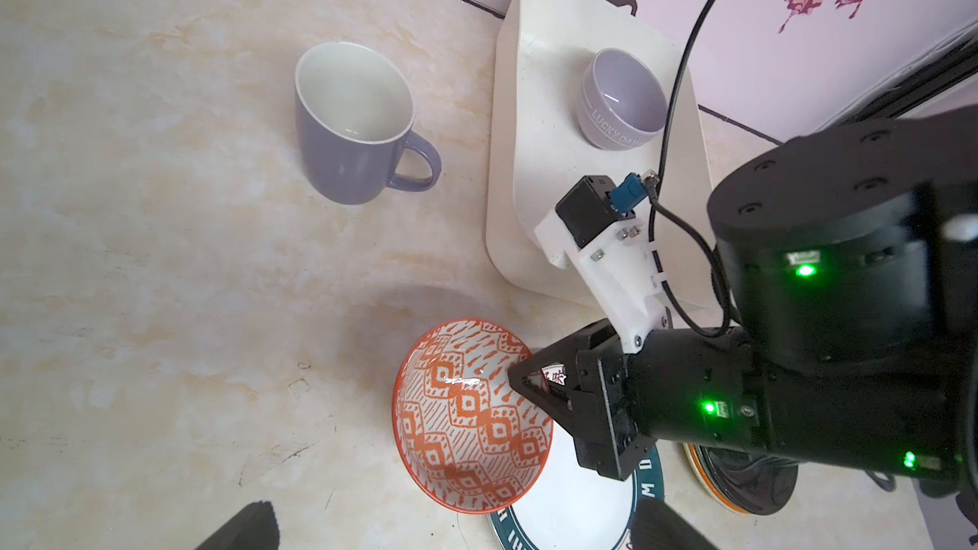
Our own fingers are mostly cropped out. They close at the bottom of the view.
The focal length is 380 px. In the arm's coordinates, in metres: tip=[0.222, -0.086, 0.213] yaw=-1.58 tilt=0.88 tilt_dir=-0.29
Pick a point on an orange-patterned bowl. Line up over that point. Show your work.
Orange-patterned bowl: pixel (466, 414)
Where the gripper would land: (354, 489)
Error right in the image ≈ 0.074 m
Error up in the image ≈ 0.049 m
Image right, in the arm's axes = (cos(yaw), sin(yaw)) = (cos(-1.58), sin(-1.58)) = (-0.009, -1.000)
Image up, in the arm's axes = (-sin(yaw), cos(yaw)) = (1.000, -0.009)
Move = error right × image right + error up × image up = 0.074 × (-0.009, -1.000) + 0.049 × (1.000, -0.009) = (0.048, -0.074) m
Target = tip + move = (0.222, -0.086) + (0.048, -0.074) = (0.270, -0.160) m
Length of the move = √(0.048² + (-0.074)²) = 0.088 m
Lined up before moving (within 0.02 m)? 0.088 ≥ 0.02, so no
